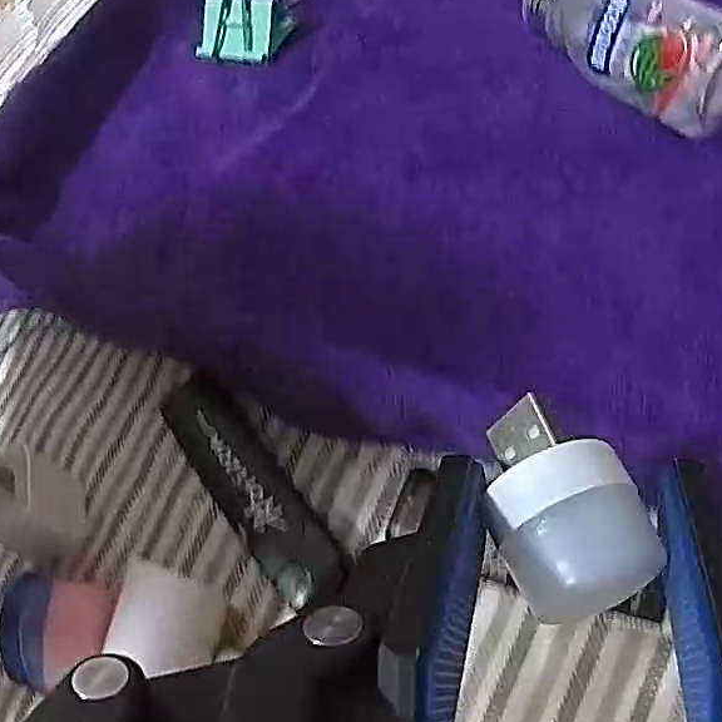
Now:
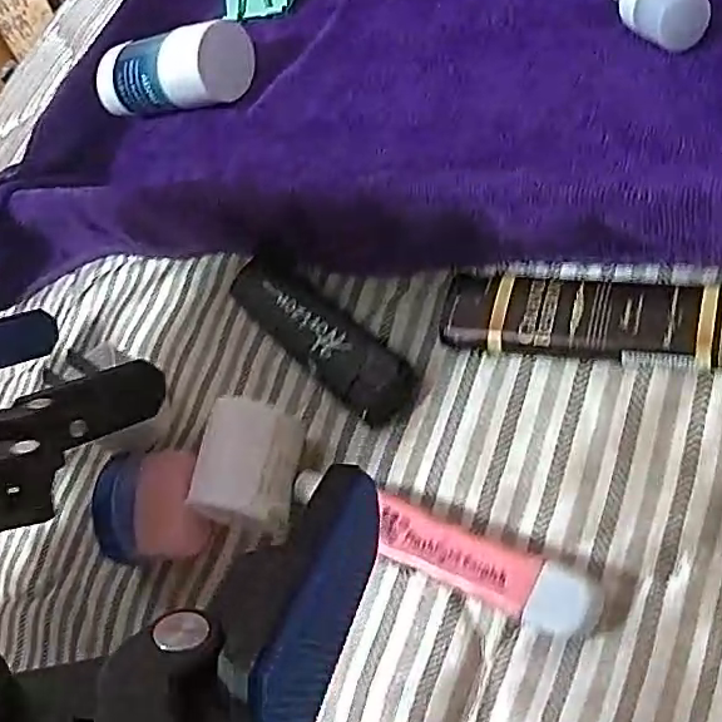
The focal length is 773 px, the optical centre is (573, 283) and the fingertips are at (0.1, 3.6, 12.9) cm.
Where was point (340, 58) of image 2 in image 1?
[316, 136]
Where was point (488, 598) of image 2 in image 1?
out of view
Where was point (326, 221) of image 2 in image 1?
[275, 359]
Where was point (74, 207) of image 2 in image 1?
[6, 257]
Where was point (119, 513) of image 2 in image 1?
[27, 633]
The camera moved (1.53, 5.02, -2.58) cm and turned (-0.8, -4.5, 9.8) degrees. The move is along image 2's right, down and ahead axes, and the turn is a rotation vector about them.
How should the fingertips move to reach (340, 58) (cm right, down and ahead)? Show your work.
Match in image 1: (316, 136)
Lens distortion: too large to triangulate
Depth by eye ≈ 29.1 cm
Right of the camera ≈ -9.4 cm
Down from the camera ≈ -9.1 cm
From the fingertips = (right, down, depth) - fingertips = (-9.4, -9.1, 29.1) - (0.1, 3.6, 12.9) = (-9.5, -12.7, 16.2) cm
Would the fingertips close on that exact spot? no
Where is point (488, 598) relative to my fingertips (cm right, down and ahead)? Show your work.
Match in image 1: out of view, so can't triangulate
Depth by eye ≈ 16.3 cm
Right of the camera ≈ -1.9 cm
Down from the camera ≈ 7.1 cm
From the fingertips = (right, down, depth) - fingertips = (-1.9, 7.1, 16.3) - (0.1, 3.6, 12.9) = (-2.0, 3.5, 3.4) cm
Would the fingertips close on that exact spot? no
